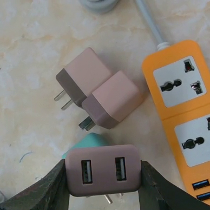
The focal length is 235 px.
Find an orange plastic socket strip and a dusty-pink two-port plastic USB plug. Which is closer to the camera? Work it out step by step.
Orange plastic socket strip: at (195, 127), depth: about 18.2 cm
Dusty-pink two-port plastic USB plug: at (103, 183), depth: about 12.2 cm
Depths: 12.2 < 18.2
Closer to the camera: dusty-pink two-port plastic USB plug
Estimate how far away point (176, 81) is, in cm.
19.2
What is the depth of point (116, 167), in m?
0.124
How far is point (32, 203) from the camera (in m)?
0.079
